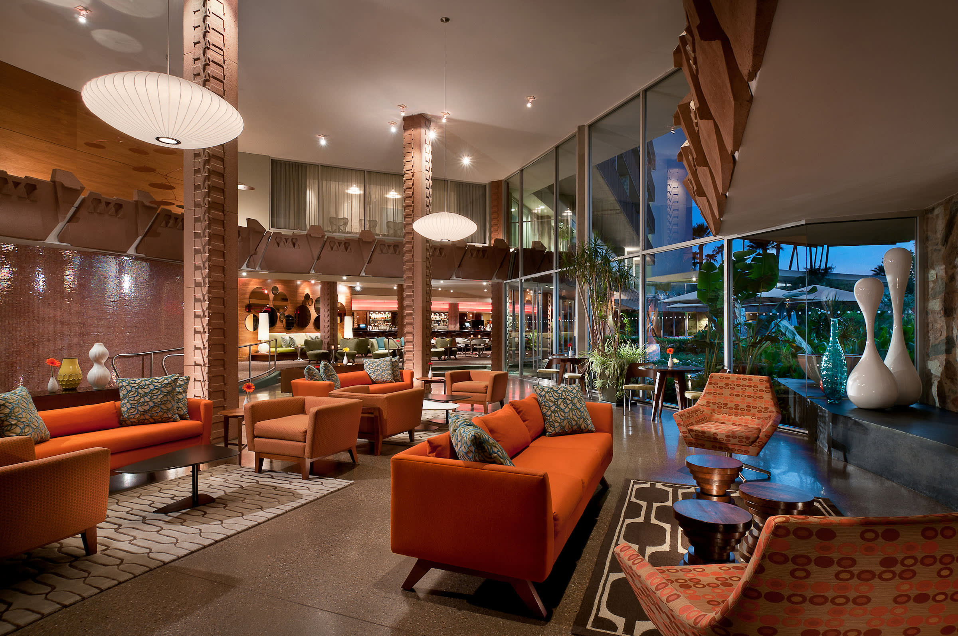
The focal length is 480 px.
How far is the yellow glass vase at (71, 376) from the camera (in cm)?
516.4
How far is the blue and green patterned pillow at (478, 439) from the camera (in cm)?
247.3
